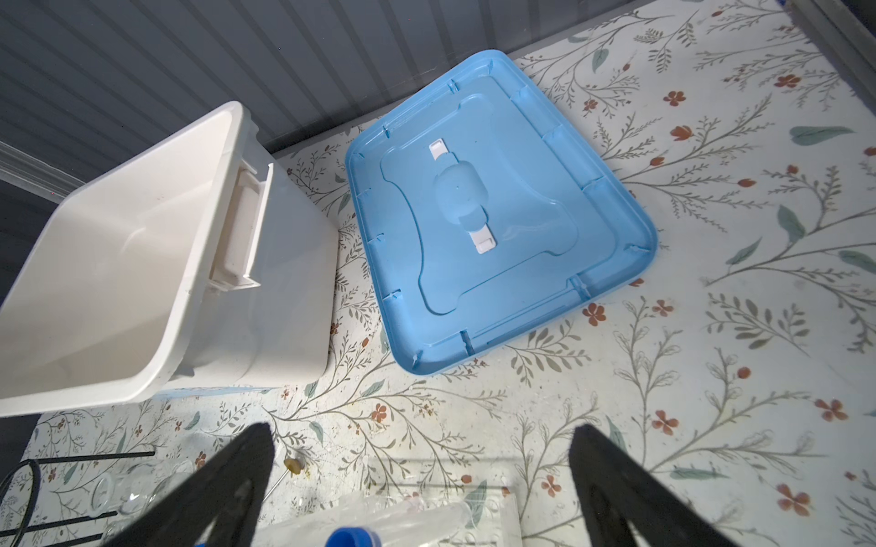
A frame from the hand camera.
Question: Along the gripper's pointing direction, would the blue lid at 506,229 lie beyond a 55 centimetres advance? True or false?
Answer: False

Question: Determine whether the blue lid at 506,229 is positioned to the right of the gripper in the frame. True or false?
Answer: True

